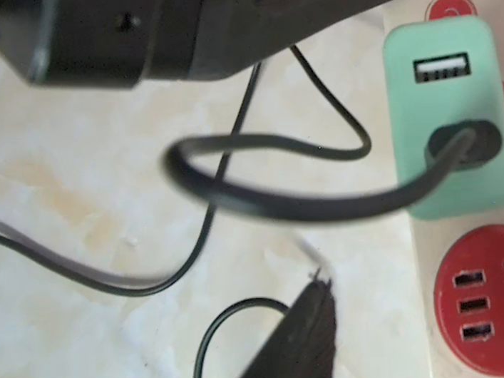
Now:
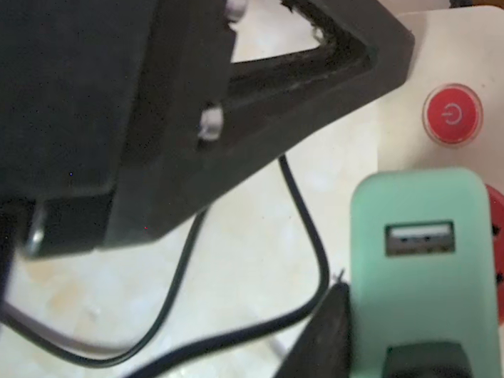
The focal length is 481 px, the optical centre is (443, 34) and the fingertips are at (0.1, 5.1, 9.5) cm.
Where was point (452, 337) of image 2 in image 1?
[477, 118]
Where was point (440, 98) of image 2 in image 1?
[440, 4]
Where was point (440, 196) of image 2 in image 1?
[455, 37]
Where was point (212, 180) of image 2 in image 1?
[264, 37]
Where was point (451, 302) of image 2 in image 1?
[474, 102]
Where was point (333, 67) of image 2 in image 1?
out of view
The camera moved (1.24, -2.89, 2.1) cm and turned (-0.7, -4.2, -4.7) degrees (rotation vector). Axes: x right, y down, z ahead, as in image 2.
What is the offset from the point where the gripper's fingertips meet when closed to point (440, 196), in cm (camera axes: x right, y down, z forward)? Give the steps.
Match in image 1: (455, 37)
Lens distortion: small
Corrected for the turn = (455, 37) rotated by (0.7, 4.2, 4.7) degrees = (490, 34)
Disparity in y = 34 - 196 = -162 px
Pixels from centre = 34 - 34 = 0 px
Depth = (focal length · move down - pixels from centre · move ahead) / disparity = (481 · (-2.89) - 0 · 2.1) / (-162) = (-1390.09 - 0) / (-162) = -1390.09 / (-162) = 8.6 cm
Right of the camera ≈ 0.0 cm
Down from the camera ≈ 2.7 cm
From the fingertips = (right, down, depth) - fingertips = (0.0, 2.7, 8.6) - (0.1, 5.1, 9.5) = (-0.1, -2.4, -0.9) cm
Would closing now pinch that exact spot? no
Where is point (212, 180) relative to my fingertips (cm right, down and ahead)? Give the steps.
Match in image 1: (264, 37)
Lens distortion: small
Corrected for the turn = (264, 37) rotated by (0.7, 4.2, 4.7) degrees = (304, 18)
Disparity in y = 18 - 180 = -162 px
Pixels from centre = 18 - 34 = -16 px
Depth = (focal length · move down - pixels from centre · move ahead) / disparity = (481 · (-2.89) - (-16) · 2.1) / (-162) = (-1390.09 - (-33.6)) / (-162) = -1356.49 / (-162) = 8.4 cm
Right of the camera ≈ -4.0 cm
Down from the camera ≈ 2.4 cm
From the fingertips = (right, down, depth) - fingertips = (-4.0, 2.4, 8.4) - (0.1, 5.1, 9.5) = (-4.1, -2.7, -1.1) cm
Would closing now pinch that exact spot? no
